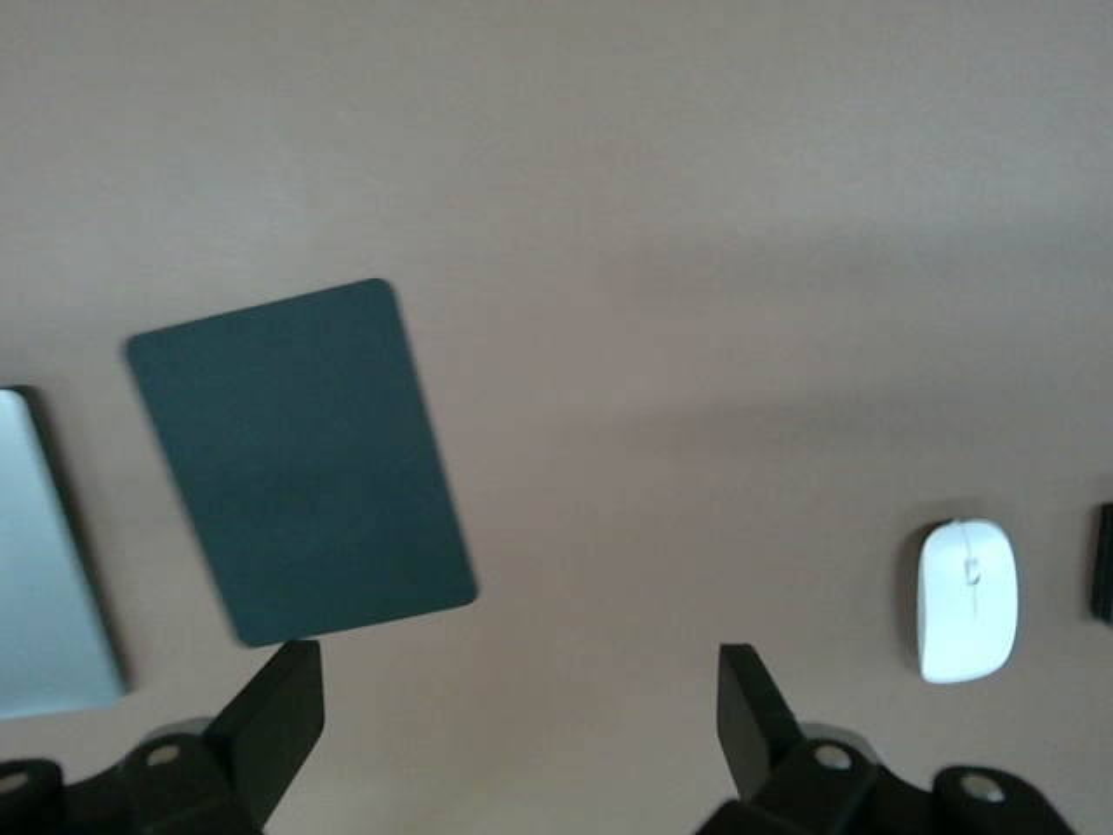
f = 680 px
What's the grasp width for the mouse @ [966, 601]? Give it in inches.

~2.4in

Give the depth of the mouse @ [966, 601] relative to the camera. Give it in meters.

~0.414m

